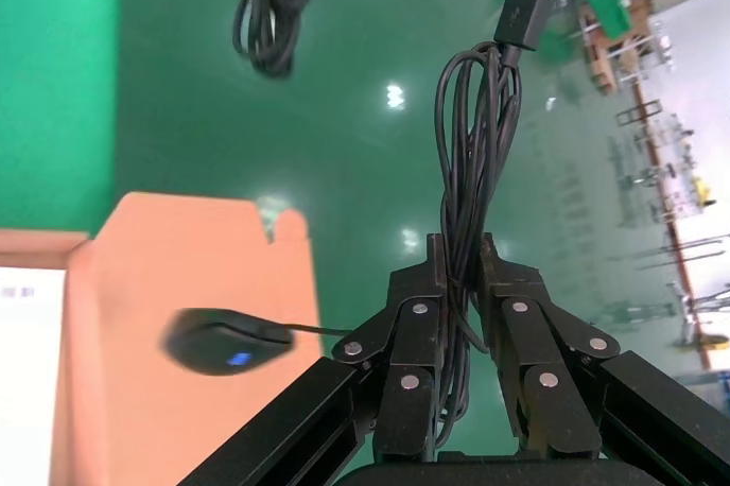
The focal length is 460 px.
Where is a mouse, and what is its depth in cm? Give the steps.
Position in the image: (221, 341)
Endpoints: (164, 340), (293, 345)
Size in the image = √((293 - 164)² + (345 - 340)²) = 129 px
Actual size ≈ 15.3 cm
Distance from the camera = focal length · actual size / size in the image = 460 · 15.3 / 129 = 54.6 cm
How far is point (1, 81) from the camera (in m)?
0.427
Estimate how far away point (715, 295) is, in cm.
387.7
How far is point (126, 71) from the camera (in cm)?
52.1
